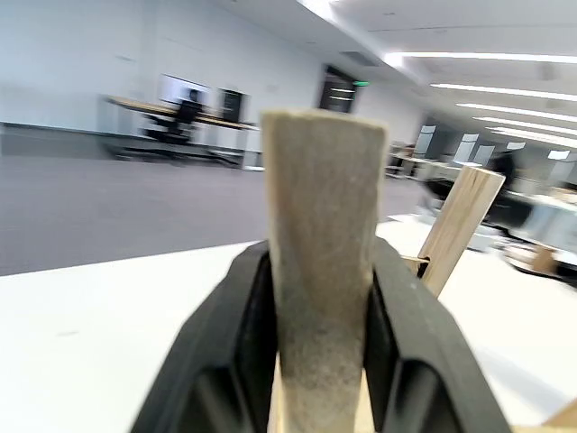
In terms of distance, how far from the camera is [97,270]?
38.8cm

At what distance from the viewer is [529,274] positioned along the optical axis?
30.37 inches

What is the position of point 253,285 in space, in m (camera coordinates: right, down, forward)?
(-0.010, 0.013, 0.064)

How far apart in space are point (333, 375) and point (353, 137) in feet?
0.200

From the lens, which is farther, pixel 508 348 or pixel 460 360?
pixel 508 348

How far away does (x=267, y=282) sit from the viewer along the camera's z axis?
0.229 ft

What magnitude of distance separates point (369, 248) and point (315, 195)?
1.8cm

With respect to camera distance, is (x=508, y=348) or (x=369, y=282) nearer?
(x=369, y=282)

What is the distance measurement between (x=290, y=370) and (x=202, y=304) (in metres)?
0.032

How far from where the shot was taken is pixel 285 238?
63 mm

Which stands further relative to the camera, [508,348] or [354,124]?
[508,348]

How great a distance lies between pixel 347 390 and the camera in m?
0.075

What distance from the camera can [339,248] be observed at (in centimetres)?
6.3

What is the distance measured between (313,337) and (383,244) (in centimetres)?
3.3

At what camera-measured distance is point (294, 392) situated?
0.076m

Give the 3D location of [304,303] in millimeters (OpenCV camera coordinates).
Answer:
(2, 18, 67)

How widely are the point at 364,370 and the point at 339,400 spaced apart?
0.038 ft

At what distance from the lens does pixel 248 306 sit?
59 mm

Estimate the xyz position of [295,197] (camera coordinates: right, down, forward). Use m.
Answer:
(0.000, -0.007, 0.061)

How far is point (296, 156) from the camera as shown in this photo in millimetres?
59
